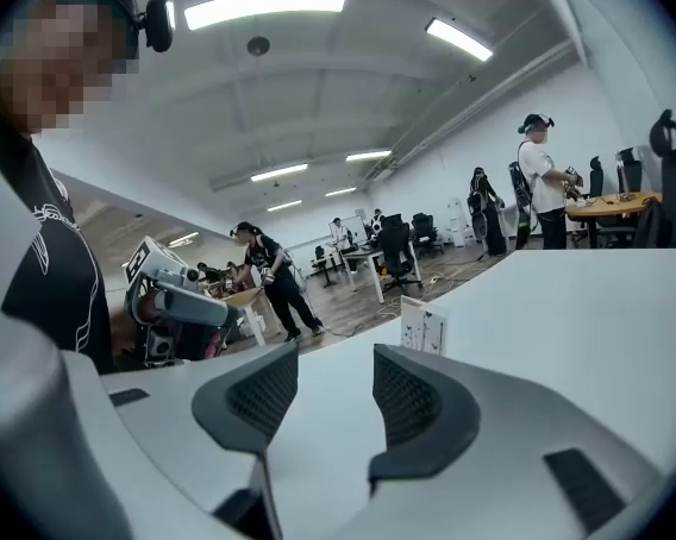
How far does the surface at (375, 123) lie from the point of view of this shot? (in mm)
About 3878 millimetres.
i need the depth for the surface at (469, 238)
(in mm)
About 4194 millimetres.
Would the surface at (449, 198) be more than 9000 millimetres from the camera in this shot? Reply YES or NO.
NO.
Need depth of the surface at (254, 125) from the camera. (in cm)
About 289 centimetres.
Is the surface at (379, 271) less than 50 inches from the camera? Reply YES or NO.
NO.
